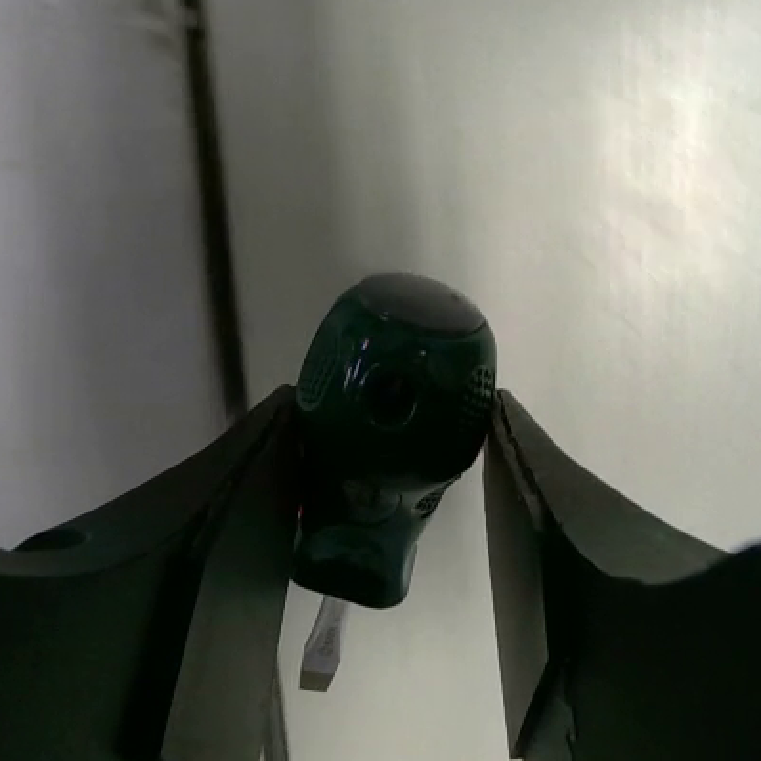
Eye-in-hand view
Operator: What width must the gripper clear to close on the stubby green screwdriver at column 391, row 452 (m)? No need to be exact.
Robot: 0.03 metres
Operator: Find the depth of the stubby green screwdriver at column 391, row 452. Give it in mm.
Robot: 122 millimetres
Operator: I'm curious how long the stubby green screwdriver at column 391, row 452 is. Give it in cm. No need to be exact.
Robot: 6 centimetres
